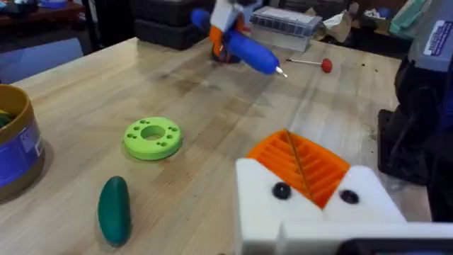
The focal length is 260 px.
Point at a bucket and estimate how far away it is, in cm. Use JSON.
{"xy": [18, 151], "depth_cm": 29.6}
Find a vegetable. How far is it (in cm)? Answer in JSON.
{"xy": [114, 210], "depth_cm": 28.5}
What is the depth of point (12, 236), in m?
0.283
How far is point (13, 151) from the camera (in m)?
0.292
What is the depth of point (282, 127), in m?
0.484
